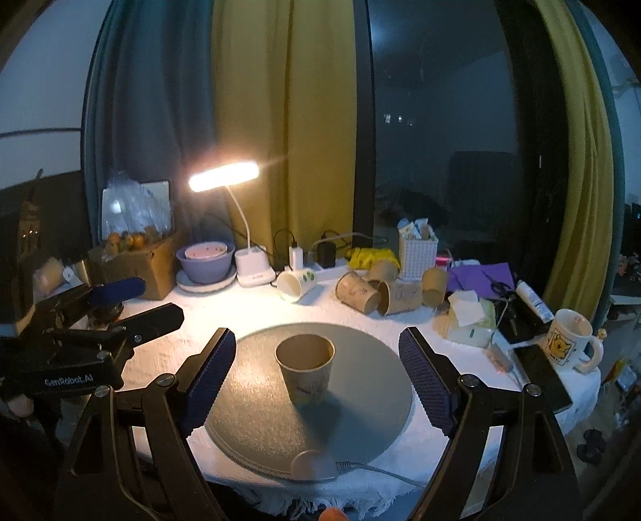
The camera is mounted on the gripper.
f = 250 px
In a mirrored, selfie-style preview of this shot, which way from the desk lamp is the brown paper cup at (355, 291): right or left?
Left
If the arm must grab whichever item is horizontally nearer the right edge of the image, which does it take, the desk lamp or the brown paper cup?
The brown paper cup
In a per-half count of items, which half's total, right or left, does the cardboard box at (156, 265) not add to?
Right
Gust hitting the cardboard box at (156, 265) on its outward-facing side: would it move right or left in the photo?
Right
